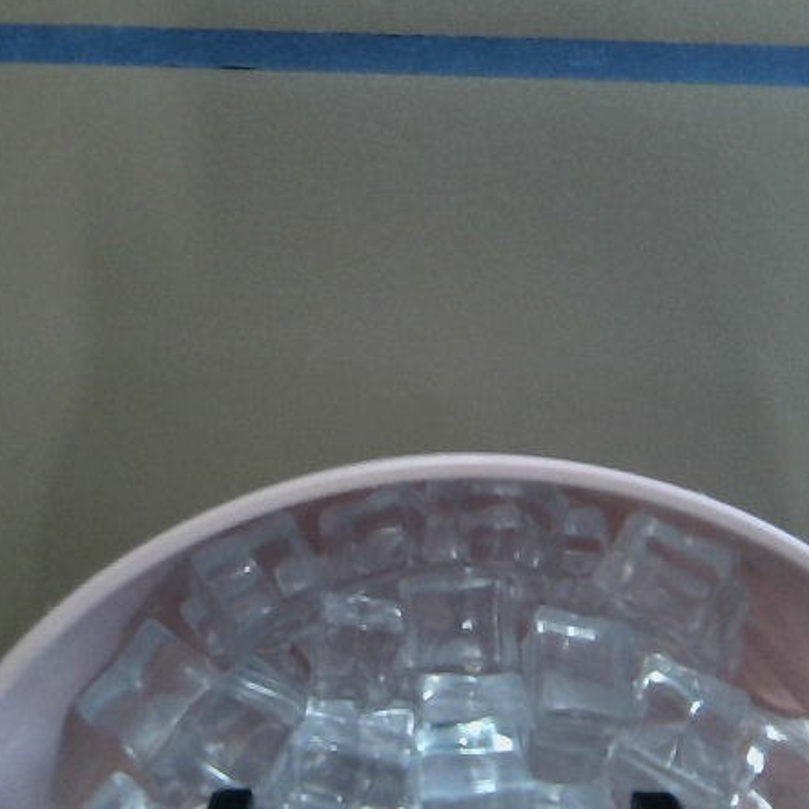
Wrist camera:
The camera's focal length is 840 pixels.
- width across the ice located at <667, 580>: 0.031 meters
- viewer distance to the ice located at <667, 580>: 0.173 meters
